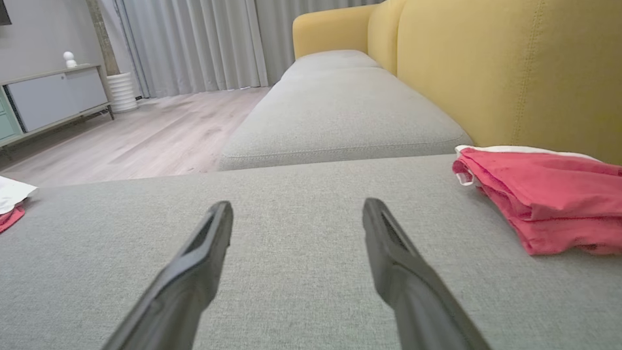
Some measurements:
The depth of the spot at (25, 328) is 9.0 inches.
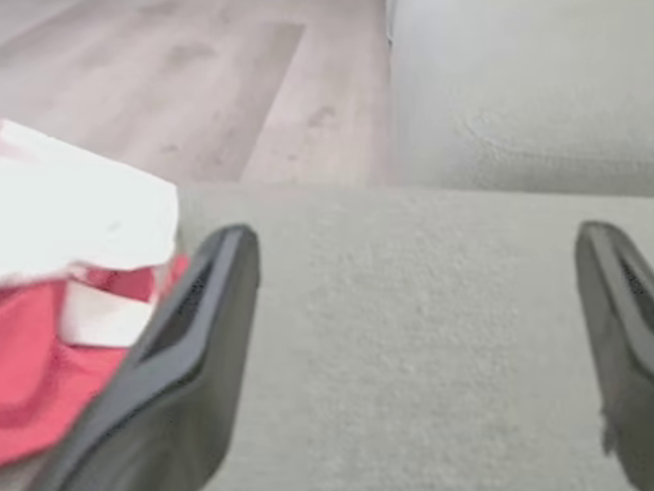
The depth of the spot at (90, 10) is 96.5 inches.
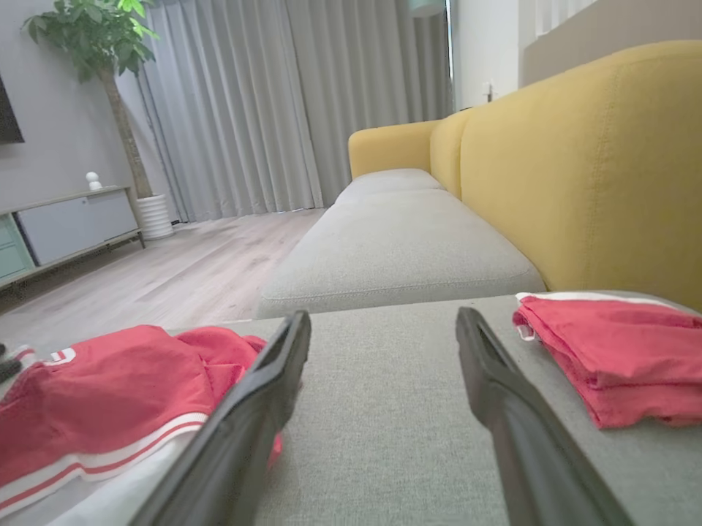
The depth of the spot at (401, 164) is 111.2 inches.
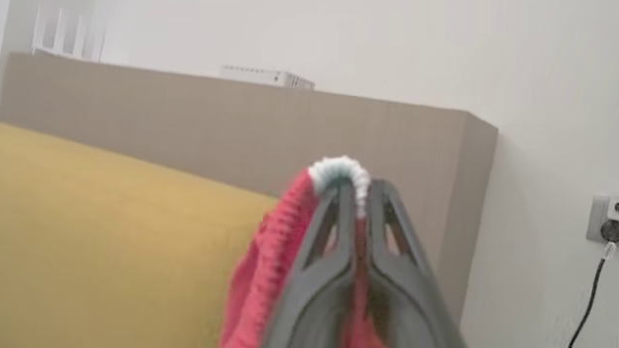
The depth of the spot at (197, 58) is 59.9 inches.
